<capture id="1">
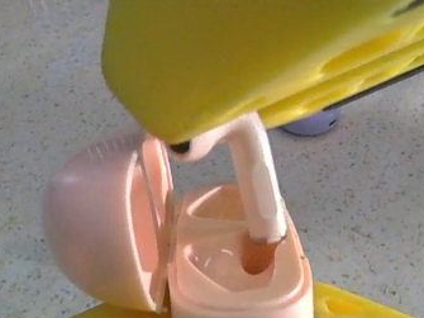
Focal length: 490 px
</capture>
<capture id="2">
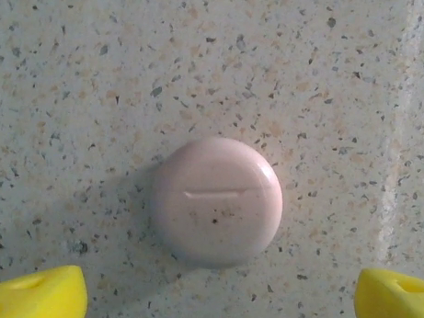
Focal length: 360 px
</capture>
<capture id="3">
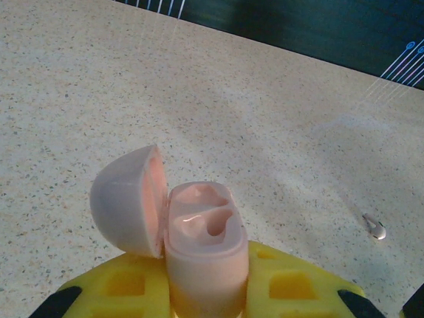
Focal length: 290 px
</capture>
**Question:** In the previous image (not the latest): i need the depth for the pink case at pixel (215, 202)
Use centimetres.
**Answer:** 12.5cm

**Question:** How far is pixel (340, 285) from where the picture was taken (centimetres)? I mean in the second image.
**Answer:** 15.0cm

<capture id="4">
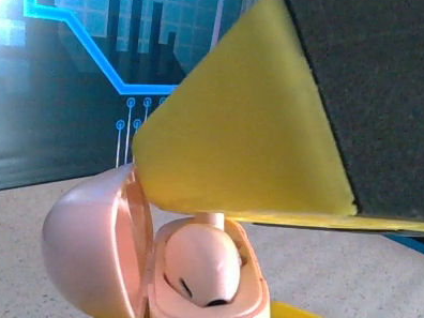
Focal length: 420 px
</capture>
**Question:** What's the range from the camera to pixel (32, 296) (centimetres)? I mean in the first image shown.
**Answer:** 27.1cm

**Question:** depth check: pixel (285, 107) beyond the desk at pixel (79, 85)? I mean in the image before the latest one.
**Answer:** Yes

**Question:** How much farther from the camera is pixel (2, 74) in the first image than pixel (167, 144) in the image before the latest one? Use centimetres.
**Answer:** 12.1cm

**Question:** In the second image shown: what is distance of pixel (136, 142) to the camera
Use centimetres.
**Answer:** 14.5cm

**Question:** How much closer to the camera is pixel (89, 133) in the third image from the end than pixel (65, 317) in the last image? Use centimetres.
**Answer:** 23.2cm

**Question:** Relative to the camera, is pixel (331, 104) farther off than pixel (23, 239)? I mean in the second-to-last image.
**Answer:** Yes

